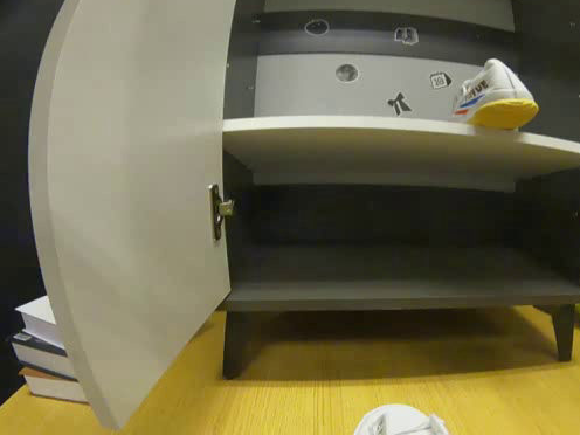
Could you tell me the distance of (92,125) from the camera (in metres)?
0.178

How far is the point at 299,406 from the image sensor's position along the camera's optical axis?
33.2 cm

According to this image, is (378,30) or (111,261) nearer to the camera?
(111,261)

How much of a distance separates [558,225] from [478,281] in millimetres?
184

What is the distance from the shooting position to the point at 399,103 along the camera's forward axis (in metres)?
0.623

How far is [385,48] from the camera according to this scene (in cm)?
61.2

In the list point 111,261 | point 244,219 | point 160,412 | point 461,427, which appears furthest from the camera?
point 244,219

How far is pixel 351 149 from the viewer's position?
1.494ft

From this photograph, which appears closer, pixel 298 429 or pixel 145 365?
pixel 145 365

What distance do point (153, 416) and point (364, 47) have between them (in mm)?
706

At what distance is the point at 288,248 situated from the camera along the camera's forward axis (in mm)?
574

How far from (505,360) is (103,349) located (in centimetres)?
42.9

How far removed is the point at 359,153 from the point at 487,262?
9.77 inches

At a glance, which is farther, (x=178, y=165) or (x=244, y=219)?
(x=244, y=219)

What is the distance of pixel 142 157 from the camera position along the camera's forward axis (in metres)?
0.233

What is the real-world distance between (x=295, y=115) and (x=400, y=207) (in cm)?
26.1

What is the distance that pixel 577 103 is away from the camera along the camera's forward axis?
400 mm

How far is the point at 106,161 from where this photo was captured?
19.4 cm

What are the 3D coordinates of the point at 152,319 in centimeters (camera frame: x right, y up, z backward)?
(-9.6, -7.2, -23.4)

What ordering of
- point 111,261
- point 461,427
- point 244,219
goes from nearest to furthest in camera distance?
point 111,261
point 461,427
point 244,219

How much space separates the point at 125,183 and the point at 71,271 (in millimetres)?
74

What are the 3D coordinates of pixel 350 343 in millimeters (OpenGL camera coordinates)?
(77, -187, -461)

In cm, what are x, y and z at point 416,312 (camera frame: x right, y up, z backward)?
(19.6, -16.6, -53.8)
